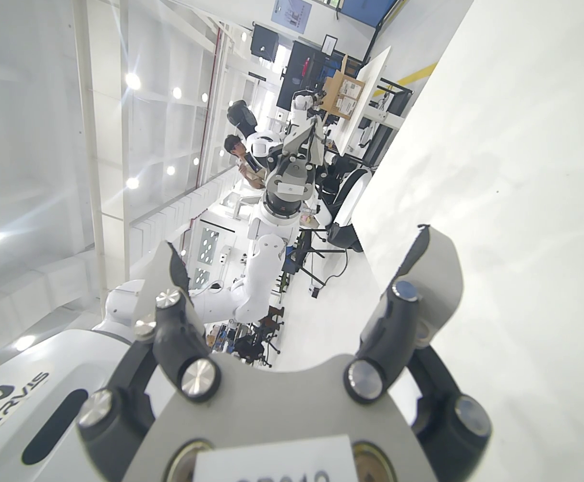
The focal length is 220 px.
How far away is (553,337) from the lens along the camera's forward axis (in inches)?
5.53

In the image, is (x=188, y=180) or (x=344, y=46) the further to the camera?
(x=188, y=180)

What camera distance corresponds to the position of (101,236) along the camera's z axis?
3657mm

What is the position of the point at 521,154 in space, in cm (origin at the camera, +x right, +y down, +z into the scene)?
(22.2, -8.5, 19.2)

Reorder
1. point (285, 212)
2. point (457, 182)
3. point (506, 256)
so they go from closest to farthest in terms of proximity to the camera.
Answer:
1. point (506, 256)
2. point (457, 182)
3. point (285, 212)

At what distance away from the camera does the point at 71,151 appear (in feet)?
9.51

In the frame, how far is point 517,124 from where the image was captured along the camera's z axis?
0.20 metres

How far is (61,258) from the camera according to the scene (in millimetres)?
3473

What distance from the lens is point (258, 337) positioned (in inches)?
149.89

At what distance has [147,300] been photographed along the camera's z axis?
0.09 meters

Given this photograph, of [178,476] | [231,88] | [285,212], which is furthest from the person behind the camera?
[231,88]

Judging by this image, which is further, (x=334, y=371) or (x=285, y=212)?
(x=285, y=212)

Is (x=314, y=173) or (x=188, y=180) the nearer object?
(x=314, y=173)

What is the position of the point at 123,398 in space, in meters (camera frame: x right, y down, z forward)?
(-0.050, 0.046, 0.069)

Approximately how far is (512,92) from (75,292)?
542.3 centimetres

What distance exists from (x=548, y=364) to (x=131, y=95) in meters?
4.50

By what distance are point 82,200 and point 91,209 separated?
0.717ft

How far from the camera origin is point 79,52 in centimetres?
235.8

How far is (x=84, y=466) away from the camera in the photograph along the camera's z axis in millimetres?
267

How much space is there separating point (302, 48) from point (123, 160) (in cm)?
321.8

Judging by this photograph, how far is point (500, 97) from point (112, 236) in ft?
15.46

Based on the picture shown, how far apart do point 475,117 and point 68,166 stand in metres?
4.31

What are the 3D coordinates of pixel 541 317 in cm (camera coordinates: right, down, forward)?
(18.0, 5.4, 15.0)
